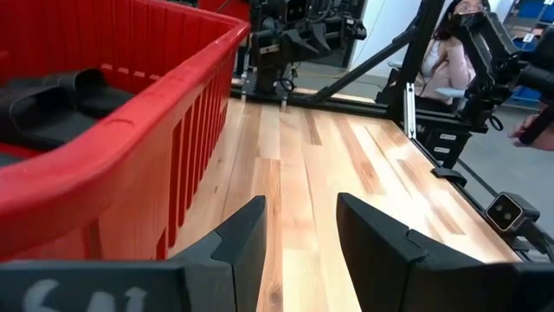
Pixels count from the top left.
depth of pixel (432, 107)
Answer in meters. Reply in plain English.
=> Pixel (432, 107) has a depth from the camera of 0.907 m.
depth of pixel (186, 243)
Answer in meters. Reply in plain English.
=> Pixel (186, 243) has a depth from the camera of 0.301 m.
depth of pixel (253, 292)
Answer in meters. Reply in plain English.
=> Pixel (253, 292) has a depth from the camera of 0.078 m.
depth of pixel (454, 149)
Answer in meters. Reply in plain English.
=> Pixel (454, 149) has a depth from the camera of 0.845 m.
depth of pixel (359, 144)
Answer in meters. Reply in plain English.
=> Pixel (359, 144) has a depth from the camera of 0.625 m.
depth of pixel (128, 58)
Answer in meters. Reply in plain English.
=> Pixel (128, 58) has a depth from the camera of 0.533 m.
